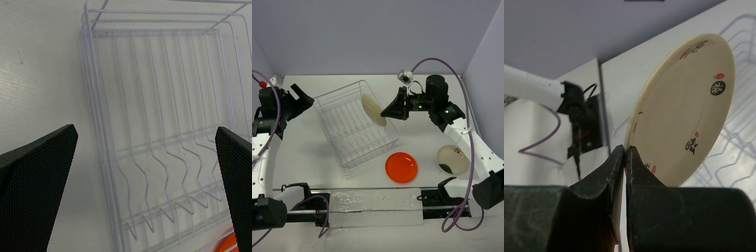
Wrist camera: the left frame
How far past the fingertips, in the pointing direction, is the rack at (174, 105)?
[A] 38.7 centimetres
[B] 20.2 centimetres
B
Which way is the rack at (174, 105), left or right of the gripper jaws?
[A] left
[B] right
B
